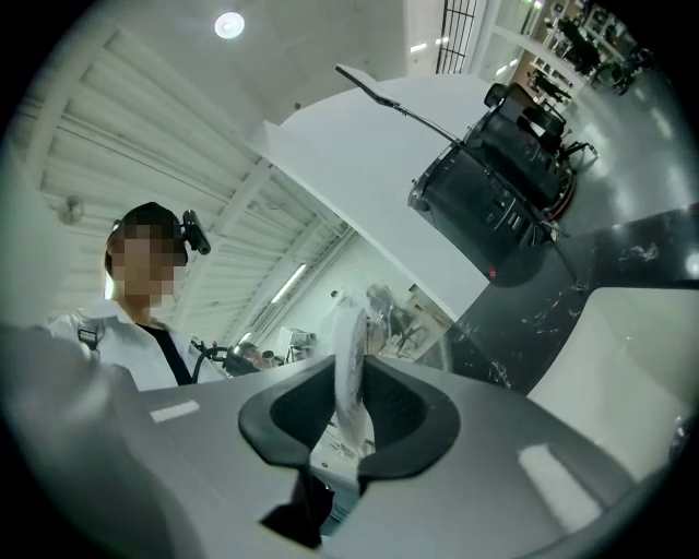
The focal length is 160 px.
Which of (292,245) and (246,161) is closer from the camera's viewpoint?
(246,161)

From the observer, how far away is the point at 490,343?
0.750 ft

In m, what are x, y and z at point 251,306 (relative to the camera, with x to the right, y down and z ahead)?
(-2.299, 0.700, 3.440)

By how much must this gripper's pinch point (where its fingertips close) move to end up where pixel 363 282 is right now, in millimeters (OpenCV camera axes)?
(316, 111, 4208)

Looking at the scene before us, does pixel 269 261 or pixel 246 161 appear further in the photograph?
pixel 269 261

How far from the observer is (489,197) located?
0.774m

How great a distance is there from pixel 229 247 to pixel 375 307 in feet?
7.556

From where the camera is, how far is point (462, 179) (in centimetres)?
81.6

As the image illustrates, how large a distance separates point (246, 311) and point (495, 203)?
4497 mm

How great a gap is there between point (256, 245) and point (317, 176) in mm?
2121

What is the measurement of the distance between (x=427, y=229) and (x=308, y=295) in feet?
13.914

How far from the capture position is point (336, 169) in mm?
832

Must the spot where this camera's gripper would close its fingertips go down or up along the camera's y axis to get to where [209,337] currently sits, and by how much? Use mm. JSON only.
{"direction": "down", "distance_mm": 1359}

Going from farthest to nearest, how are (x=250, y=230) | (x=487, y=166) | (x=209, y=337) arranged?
(x=209, y=337) > (x=250, y=230) > (x=487, y=166)

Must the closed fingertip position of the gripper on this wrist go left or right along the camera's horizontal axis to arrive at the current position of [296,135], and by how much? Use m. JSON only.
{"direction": "left", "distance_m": 0.370}

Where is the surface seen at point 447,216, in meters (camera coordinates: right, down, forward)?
(0.611, -0.378, 0.933)

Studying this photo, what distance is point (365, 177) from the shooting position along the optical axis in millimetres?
799

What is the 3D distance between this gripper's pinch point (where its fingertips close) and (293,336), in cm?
34.6

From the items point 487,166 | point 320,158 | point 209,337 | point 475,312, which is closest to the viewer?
point 475,312

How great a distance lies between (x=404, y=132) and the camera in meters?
1.449

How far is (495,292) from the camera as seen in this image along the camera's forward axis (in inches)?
12.59

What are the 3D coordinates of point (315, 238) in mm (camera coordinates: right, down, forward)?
(-819, -845, 3620)

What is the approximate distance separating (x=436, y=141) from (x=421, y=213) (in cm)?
117.3

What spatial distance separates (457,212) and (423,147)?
112.1cm

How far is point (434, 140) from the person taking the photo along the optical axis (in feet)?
4.585

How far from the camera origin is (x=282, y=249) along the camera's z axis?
3.152 m

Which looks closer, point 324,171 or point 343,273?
point 324,171
